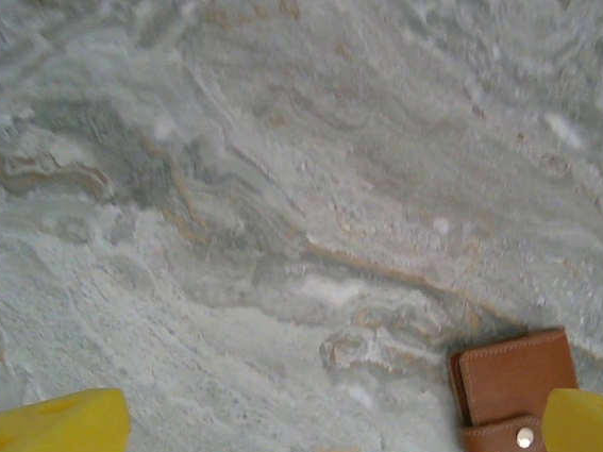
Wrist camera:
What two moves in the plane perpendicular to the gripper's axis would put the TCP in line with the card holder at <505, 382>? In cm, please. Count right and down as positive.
(+10.0, +9.9)
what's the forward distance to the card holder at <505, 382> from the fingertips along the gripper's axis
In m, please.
0.119
